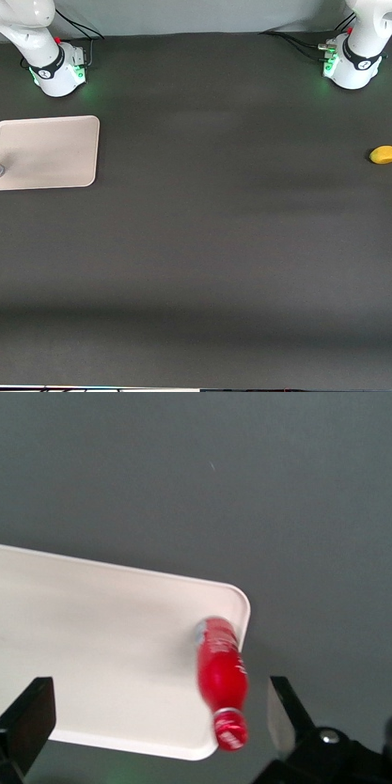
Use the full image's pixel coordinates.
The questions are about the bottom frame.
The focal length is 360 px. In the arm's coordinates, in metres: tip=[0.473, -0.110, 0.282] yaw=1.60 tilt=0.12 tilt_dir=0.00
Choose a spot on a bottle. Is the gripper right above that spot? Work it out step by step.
Bottle: at (220, 679)
Spot straight below the gripper: (173, 543)
Error right in the image ≈ 0.044 m
Error up in the image ≈ -0.103 m
Image right, in the arm's axes = (cos(yaw), sin(yaw)) = (cos(1.60), sin(1.60)) = (-0.029, 1.000)
Image up, in the arm's axes = (-sin(yaw), cos(yaw)) = (-1.000, -0.029)
Move = error right × image right + error up × image up = 0.044 × (-0.029, 1.000) + (-0.103) × (-1.000, -0.029) = (0.102, 0.047) m
New position = tip + move = (0.473, -0.110) + (0.102, 0.047) = (0.575, -0.063) m
Length of the move = √(0.102² + 0.047²) = 0.112 m
Lined up (within 0.02 m)? 0.112 ≥ 0.02, so no
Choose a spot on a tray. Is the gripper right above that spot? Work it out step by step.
Tray: at (63, 643)
Spot straight below the gripper: (173, 543)
Error right in the image ≈ -0.147 m
Error up in the image ≈ -0.129 m
Image right, in the arm's axes = (cos(yaw), sin(yaw)) = (cos(1.60), sin(1.60)) = (-0.029, 1.000)
Image up, in the arm's axes = (-sin(yaw), cos(yaw)) = (-1.000, -0.029)
Move = error right × image right + error up × image up = -0.147 × (-0.029, 1.000) + (-0.129) × (-1.000, -0.029) = (0.133, -0.143) m
New position = tip + move = (0.473, -0.110) + (0.133, -0.143) = (0.606, -0.253) m
Length of the move = √(0.133² + (-0.143)²) = 0.195 m
Lined up (within 0.02 m)? 0.195 ≥ 0.02, so no
